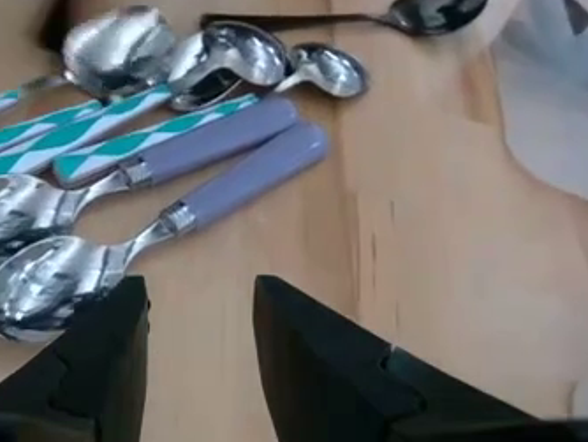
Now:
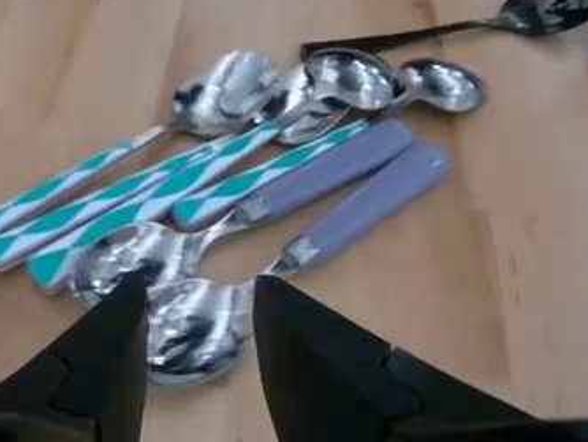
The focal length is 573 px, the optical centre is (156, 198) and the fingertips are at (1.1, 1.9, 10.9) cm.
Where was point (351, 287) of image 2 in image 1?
[226, 256]
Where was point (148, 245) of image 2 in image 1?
[21, 198]
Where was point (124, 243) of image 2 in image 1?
out of view
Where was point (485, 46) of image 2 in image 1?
[371, 39]
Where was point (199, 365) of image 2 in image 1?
[61, 323]
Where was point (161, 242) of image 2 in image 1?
[35, 195]
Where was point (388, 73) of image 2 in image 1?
[282, 52]
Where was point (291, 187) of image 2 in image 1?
[176, 153]
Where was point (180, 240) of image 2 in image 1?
[57, 196]
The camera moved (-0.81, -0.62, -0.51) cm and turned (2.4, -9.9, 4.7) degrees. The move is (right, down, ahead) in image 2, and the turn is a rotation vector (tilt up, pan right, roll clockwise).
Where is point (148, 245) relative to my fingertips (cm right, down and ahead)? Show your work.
Match in image 1: (21, 198)
Lens distortion: small
Corrected for the turn = (21, 198) rotated by (-2.4, 9.9, -4.7) degrees = (124, 229)
Disparity in x = 124 − 148 = -24 px
Pixels from centre = 124 − 156 = -32 px
Depth = (focal length × move right − pixels from centre × move ahead) ÷ disparity = (573 × (-0.81) − (-32) × (-0.51)) ÷ (-24) = (-464.13 − 16.32) ÷ (-24) = -480.45 ÷ (-24) = 20.0 cm
Right of the camera = (x − centre x) × depth ÷ focal length = (148 − 156) × 20.0 ÷ 573 = -0.3 cm
Down from the camera = (y − centre y) × depth ÷ focal length = (245 − 198) × 20.0 ÷ 573 = 1.6 cm
Offset = (right, down, depth) − fingertips = (-0.3, 1.6, 20.0) − (1.1, 1.9, 10.9) = (-1.4, -0.3, 9.1) cm
If I closed now, would that point be between the fingertips? no
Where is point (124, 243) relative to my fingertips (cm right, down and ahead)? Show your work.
Match in image 1: out of view, so can't triangulate
Depth ≈ 20.2 cm
Right of the camera = (x − centre x) × depth ÷ focal length = (124 − 156) × 20.2 ÷ 573 = -1.1 cm
Down from the camera = (y − centre y) × depth ÷ focal length = (243 − 198) × 20.2 ÷ 573 = 1.6 cm
Offset = (right, down, depth) − fingertips = (-1.1, 1.6, 20.2) − (1.1, 1.9, 10.9) = (-2.2, -0.3, 9.3) cm
If I closed now, would that point be between the fingertips? no
